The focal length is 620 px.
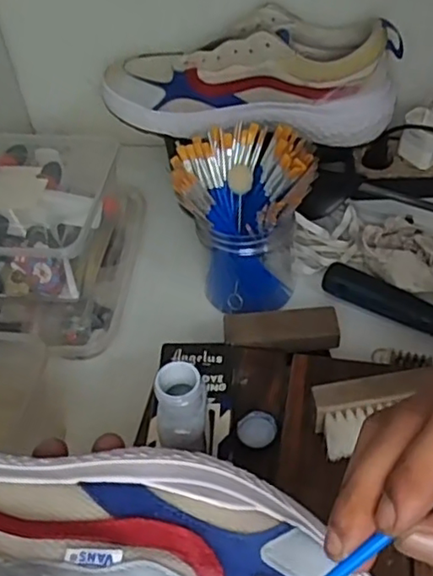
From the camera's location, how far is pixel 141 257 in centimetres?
61.6

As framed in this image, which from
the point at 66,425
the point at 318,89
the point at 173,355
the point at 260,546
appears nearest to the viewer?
the point at 260,546

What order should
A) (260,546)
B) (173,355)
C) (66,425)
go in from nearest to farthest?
(260,546) → (173,355) → (66,425)

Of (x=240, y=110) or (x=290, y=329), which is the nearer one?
(x=290, y=329)

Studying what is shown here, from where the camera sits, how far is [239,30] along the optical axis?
0.618 meters

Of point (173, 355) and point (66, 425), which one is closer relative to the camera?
point (173, 355)

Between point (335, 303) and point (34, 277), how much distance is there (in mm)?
277

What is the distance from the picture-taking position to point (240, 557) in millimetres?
257

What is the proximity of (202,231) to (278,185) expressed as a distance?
75 mm

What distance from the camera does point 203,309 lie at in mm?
587

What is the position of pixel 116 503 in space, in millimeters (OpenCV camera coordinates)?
(-41, 89, 260)

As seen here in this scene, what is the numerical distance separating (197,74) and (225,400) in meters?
0.333

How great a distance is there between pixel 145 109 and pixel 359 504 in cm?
49.5

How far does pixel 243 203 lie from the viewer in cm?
53.4

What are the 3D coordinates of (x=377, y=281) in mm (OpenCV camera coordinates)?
(149, -6, 562)

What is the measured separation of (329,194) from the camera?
0.624m

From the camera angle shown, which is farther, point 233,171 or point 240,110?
point 240,110

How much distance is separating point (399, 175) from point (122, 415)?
378 millimetres

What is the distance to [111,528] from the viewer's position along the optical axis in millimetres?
247

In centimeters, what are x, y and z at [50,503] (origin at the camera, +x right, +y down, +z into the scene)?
(-6.7, 8.7, 25.5)

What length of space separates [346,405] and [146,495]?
193 mm

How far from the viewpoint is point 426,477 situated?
199 mm

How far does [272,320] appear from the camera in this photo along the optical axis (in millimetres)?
514
